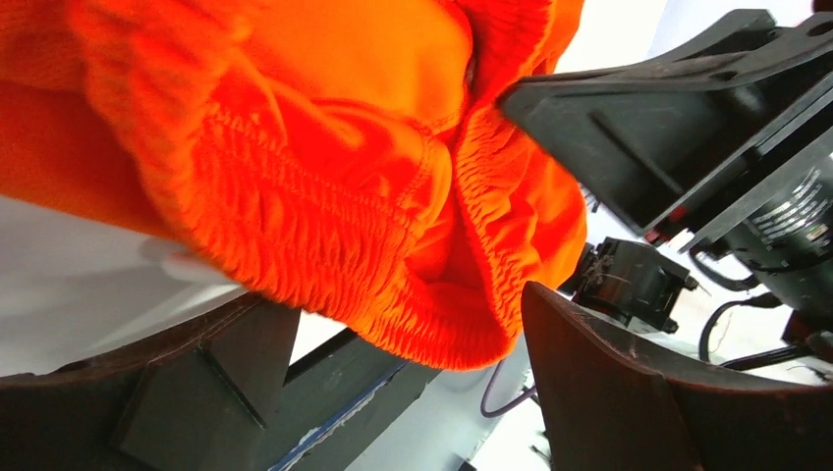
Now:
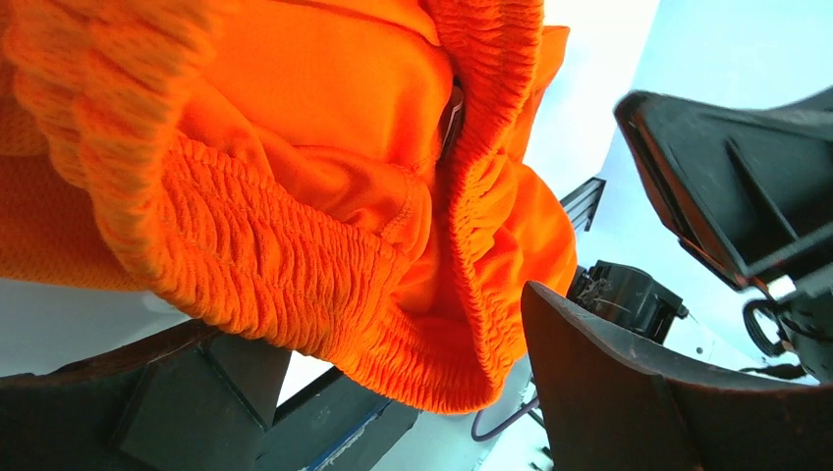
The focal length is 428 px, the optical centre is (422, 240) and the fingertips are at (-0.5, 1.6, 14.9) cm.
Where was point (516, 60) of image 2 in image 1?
[531, 17]
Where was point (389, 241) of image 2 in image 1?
[403, 207]
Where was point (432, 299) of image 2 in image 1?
[444, 264]
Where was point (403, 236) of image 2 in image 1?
[418, 201]
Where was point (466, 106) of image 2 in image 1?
[480, 59]
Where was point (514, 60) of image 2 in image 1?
[529, 16]
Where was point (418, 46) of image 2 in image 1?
out of view
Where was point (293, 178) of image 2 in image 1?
[310, 138]
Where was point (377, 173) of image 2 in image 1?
[395, 132]
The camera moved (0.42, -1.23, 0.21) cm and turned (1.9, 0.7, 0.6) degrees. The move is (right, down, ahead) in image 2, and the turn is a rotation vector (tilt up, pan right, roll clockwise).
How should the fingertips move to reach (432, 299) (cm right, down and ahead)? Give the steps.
In image 1: (444, 264)
Lens distortion: small
With the camera's turn undone = (444, 264) rotated by (-1.9, -0.7, -0.6) degrees = (439, 278)
Shift in y = 278 - 299 = -21 px
Pixels from centre = 278 - 240 = 38 px
Depth = (focal length * move down - pixels from centre * move ahead) / shift = (428 * (-1.23) - 38 * 0.21) / (-21) = (-526.44 - 7.98) / (-21) = -534.42 / (-21) = 25.4 cm
Right of the camera = (x - centre x) * depth / focal length = (432 - 422) * 25.4 / 428 = 0.6 cm
Down from the camera = (y - centre y) * depth / focal length = (299 - 240) * 25.4 / 428 = 3.5 cm
From the fingertips = (right, down, depth) - fingertips = (0.6, 3.5, 25.4) - (-0.5, 1.6, 14.9) = (1.1, 1.9, 10.5) cm
Between the fingers? no
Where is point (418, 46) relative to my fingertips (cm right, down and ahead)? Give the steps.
In image 1: out of view, so can't triangulate
Depth ≈ 14.9 cm
Right of the camera = (x - centre x) * depth / focal length = (418 - 422) * 14.9 / 428 = -0.1 cm
Down from the camera = (y - centre y) * depth / focal length = (46 - 240) * 14.9 / 428 = -6.8 cm
From the fingertips = (right, down, depth) - fingertips = (-0.1, -6.8, 14.9) - (-0.5, 1.6, 14.9) = (0.4, -8.4, 0.0) cm
Between the fingers? no
